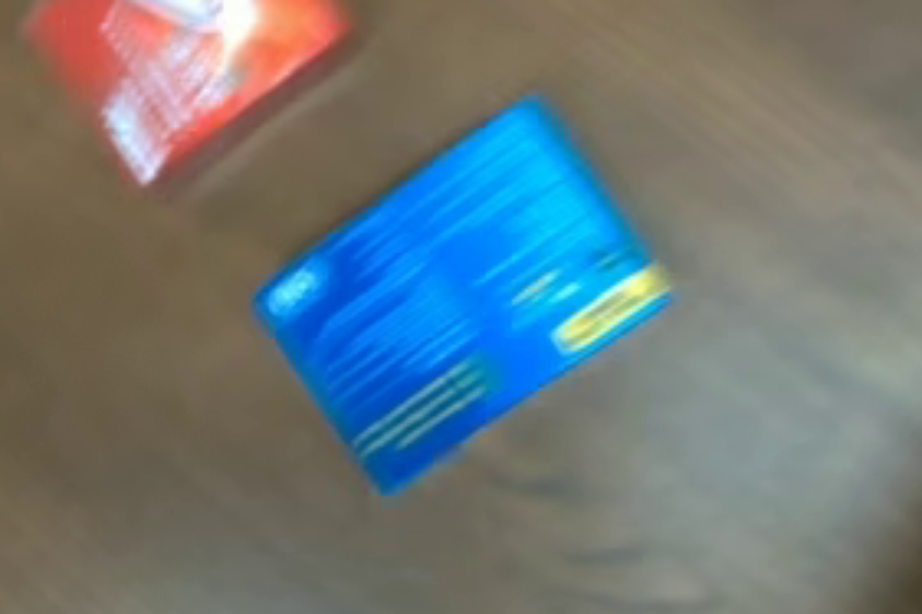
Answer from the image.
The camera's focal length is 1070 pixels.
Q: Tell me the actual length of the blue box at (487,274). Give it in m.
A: 0.114
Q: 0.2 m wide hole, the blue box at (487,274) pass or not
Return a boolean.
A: true
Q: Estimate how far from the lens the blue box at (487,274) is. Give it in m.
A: 0.347
